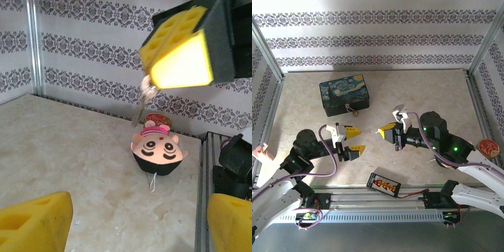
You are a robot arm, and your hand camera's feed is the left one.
* **the spot at (x=202, y=111) depth (centimeters):** 73.2
* **larger camera distance the spot at (x=28, y=86) or the doll-head toy at (x=157, y=152):** spot at (x=28, y=86)
* **the spot at (x=218, y=176) to the spot at (x=130, y=60) straight line (centimeters):** 48.6
* **additional distance the spot at (x=130, y=60) beyond the spot at (x=218, y=176) (centimeters):** 22.8
* **the spot at (x=181, y=138) distance from lens (centimeters):** 69.3
